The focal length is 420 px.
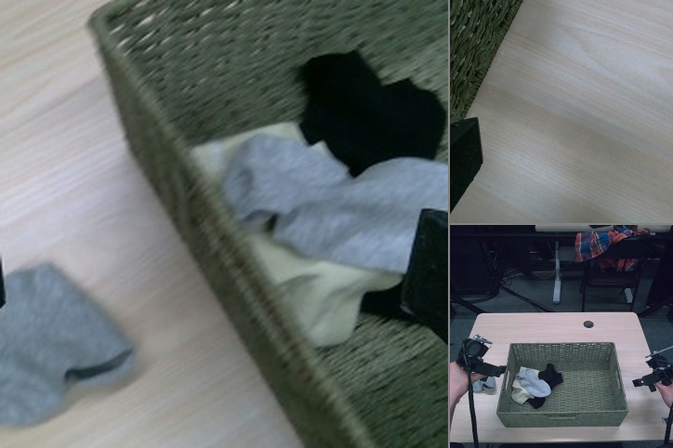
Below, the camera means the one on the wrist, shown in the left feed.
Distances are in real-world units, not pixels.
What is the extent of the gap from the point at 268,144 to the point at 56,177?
0.474 ft

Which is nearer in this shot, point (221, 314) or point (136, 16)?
point (136, 16)

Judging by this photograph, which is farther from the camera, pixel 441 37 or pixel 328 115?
pixel 441 37

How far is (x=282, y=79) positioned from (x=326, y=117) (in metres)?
0.048

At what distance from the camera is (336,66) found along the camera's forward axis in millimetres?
277

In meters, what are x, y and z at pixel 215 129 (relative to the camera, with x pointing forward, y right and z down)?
(0.291, -0.007, -0.066)

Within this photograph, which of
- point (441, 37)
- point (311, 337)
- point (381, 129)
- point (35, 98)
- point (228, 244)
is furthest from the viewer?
point (441, 37)

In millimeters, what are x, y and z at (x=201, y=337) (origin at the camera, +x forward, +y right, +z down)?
(260, -14, 71)

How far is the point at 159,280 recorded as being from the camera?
0.266 metres

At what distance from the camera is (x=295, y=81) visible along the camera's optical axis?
1.005 ft

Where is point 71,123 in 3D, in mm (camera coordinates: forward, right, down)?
(286, -109, -72)

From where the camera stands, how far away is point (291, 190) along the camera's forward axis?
223 mm

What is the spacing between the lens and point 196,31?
0.223m

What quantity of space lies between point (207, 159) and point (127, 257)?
8.2cm

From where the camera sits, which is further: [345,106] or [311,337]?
[345,106]

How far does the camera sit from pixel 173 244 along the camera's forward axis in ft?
0.893

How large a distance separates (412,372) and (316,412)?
0.117 meters

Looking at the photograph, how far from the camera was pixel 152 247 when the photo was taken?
0.886 ft

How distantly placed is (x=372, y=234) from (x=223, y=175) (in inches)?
3.61

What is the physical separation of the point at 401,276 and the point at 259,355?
90mm

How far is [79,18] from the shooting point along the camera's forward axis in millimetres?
308

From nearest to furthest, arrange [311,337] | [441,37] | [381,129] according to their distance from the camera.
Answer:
1. [311,337]
2. [381,129]
3. [441,37]

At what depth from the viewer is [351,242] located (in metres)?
0.235
